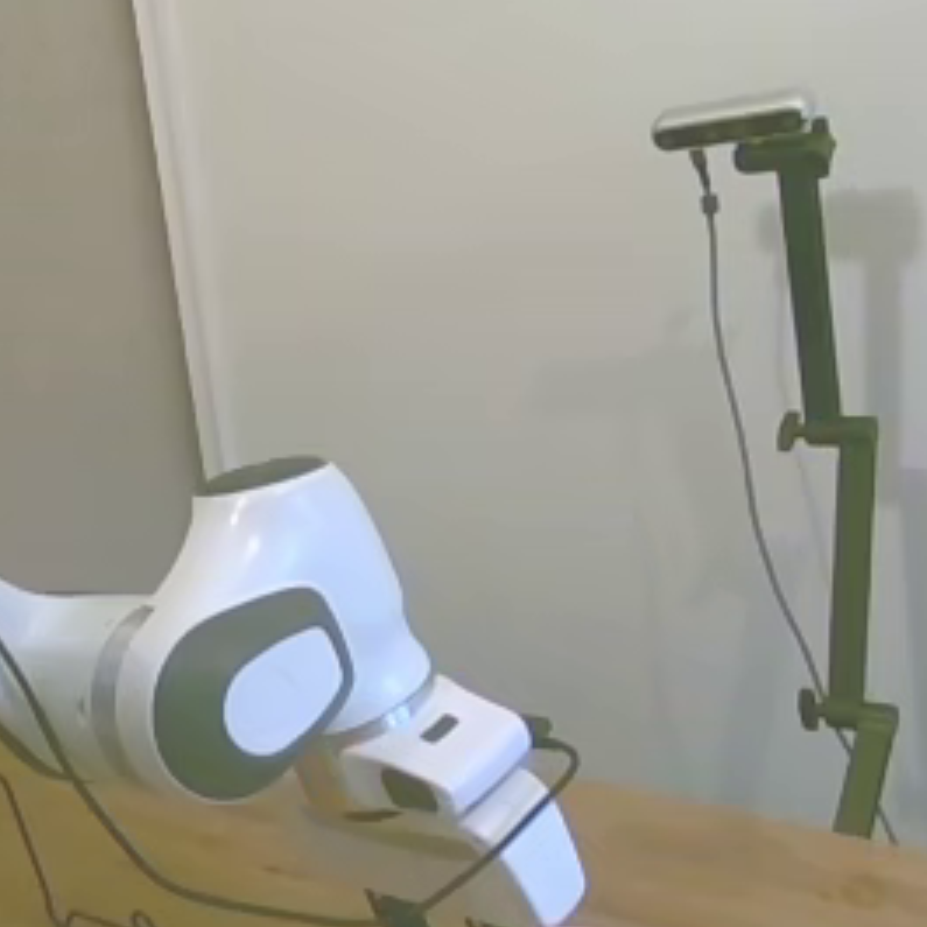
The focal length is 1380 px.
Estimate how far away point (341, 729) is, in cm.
67.9
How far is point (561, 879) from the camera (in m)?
0.66
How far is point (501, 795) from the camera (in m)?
0.66
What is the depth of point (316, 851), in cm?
78.9
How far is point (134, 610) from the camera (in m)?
0.65
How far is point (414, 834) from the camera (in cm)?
71.1
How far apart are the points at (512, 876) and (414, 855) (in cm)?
7.5
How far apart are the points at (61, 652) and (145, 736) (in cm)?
8.2
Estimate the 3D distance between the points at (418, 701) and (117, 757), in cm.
15.4
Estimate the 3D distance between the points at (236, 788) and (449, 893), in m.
0.16
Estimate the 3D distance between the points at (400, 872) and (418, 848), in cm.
3.1
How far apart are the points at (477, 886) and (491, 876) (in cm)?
1.6
